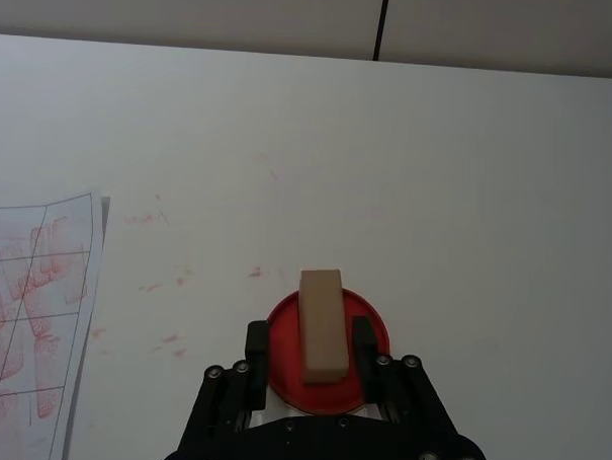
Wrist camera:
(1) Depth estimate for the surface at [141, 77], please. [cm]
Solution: Measured from the camera, the surface at [141, 77] is 31.7 cm away.
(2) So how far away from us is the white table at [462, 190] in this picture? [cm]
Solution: Relative to the camera, the white table at [462, 190] sits at a depth of 26.8 cm.
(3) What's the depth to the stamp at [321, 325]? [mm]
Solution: Relative to the camera, the stamp at [321, 325] sits at a depth of 173 mm.
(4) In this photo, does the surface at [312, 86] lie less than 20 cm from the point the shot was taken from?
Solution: no
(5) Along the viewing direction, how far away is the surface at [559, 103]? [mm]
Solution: The depth of the surface at [559, 103] is 303 mm.
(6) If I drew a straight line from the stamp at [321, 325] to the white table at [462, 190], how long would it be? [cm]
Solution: The actual distance between the stamp at [321, 325] and the white table at [462, 190] is close to 15.3 cm.
